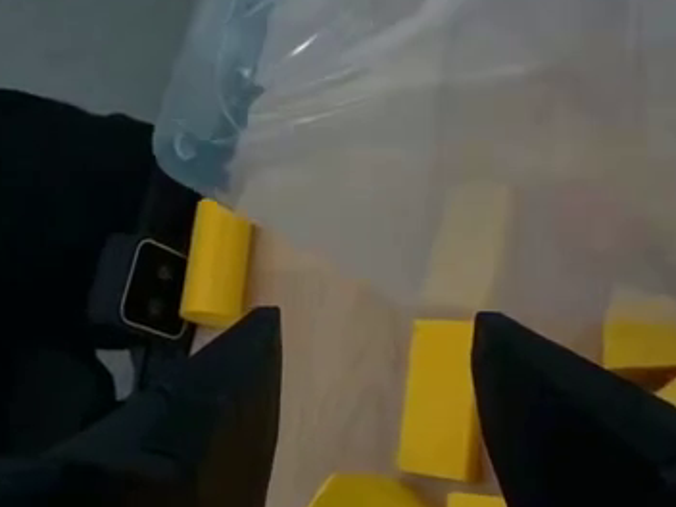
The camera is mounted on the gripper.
Compute the depth of the spot at (281, 73) in camera coordinates. I need it in centimeters. Answer in JSON.
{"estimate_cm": 36.5}
Given the spot at (315, 248) and the spot at (621, 383), return the one farther from the camera. Answer in JSON.
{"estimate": "spot at (315, 248)"}
Would you say the spot at (273, 110) is behind the spot at (471, 216), depth-wise, from the camera's view? Answer in JSON.
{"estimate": true}
